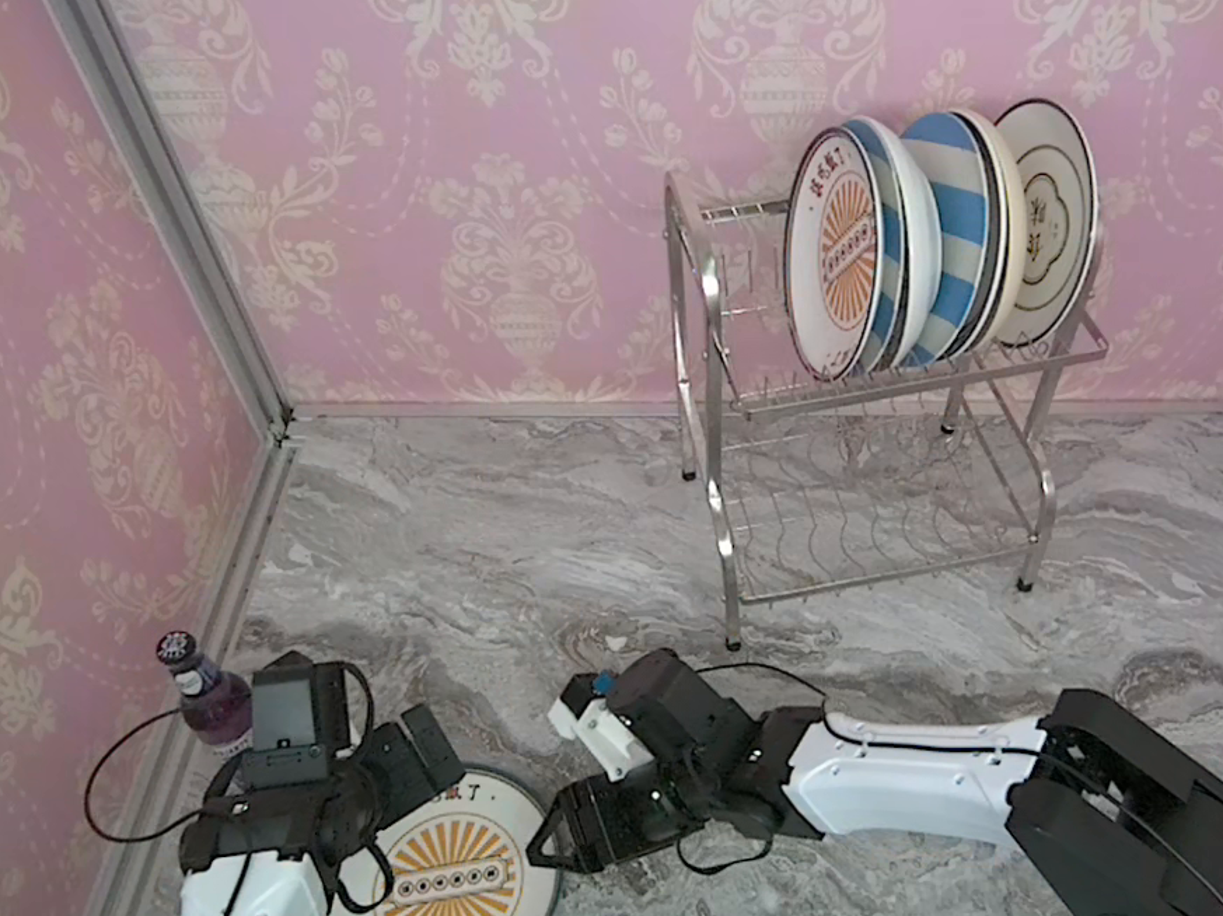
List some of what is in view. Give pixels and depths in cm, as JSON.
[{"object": "white plate dark rim", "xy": [1061, 184], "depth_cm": 83.8}, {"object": "green red rimmed white plate", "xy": [1019, 229], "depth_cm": 77.3}]
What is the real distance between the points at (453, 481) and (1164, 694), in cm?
77.7
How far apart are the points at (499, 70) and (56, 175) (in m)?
0.388
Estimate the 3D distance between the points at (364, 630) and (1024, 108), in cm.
78.0
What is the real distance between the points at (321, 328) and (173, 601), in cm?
34.2
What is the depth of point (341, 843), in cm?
61.0
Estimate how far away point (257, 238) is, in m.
1.094
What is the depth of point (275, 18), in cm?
91.7
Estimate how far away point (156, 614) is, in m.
1.031
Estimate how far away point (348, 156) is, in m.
1.022
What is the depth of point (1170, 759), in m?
0.544
